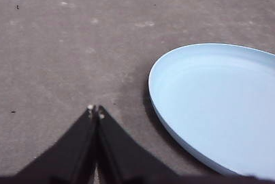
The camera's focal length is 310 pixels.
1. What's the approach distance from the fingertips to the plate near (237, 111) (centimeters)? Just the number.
15.9
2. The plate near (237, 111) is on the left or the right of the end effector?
right
